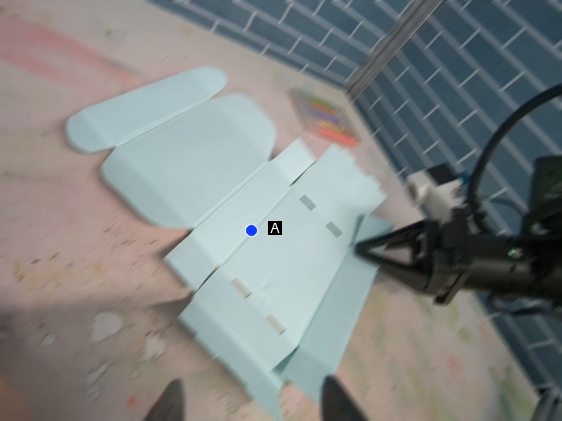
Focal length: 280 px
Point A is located 8.3 in from the end effector's fingertips.
